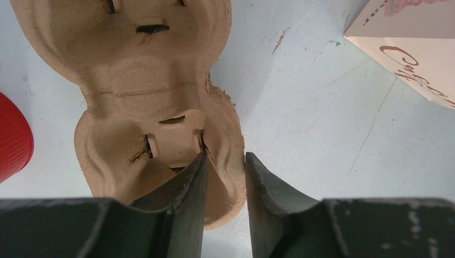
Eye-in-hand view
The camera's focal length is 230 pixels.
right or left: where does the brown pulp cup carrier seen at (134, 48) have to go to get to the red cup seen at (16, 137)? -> left
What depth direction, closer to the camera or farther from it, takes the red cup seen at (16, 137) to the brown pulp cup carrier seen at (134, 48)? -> closer
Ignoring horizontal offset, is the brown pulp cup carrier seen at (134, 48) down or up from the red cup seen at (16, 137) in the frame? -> up
